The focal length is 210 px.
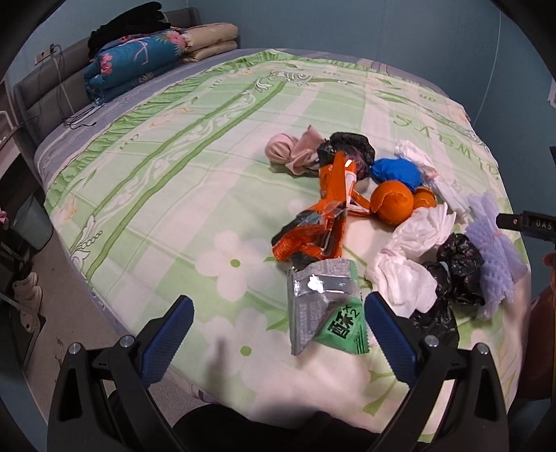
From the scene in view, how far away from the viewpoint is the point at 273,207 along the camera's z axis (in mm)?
232

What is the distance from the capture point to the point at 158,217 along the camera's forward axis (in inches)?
8.88

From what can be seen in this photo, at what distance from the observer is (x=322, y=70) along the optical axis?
613mm

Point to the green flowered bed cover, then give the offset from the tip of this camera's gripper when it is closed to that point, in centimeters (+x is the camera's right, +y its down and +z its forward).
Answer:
(181,194), offset (-12.3, -8.9, 11.9)

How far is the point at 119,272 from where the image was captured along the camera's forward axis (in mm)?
183

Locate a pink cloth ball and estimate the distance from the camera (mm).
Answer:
[288, 149], 252 mm

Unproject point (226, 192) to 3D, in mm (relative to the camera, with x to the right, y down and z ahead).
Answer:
(-62, -53, 248)

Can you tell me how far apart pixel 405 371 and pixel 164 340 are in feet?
0.331

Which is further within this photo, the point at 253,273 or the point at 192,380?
the point at 253,273

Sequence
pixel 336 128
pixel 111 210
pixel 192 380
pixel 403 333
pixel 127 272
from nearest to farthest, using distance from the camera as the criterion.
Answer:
pixel 403 333, pixel 192 380, pixel 127 272, pixel 111 210, pixel 336 128

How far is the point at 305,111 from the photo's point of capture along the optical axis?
39.0 cm

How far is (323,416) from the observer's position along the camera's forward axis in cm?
10.2

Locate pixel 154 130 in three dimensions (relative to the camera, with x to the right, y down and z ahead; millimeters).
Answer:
(-280, -240, 382)

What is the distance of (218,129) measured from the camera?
1.162ft

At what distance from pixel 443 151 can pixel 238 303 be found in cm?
47.1

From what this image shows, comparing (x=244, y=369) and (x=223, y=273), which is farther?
(x=223, y=273)

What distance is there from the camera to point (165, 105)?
492mm

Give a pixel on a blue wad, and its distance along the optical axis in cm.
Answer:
(399, 171), 23.1 cm

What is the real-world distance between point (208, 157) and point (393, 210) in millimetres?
262

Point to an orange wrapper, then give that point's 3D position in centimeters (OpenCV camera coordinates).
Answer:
(319, 222), at (3.2, -1.1, 16.3)

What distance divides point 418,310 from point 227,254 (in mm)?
174
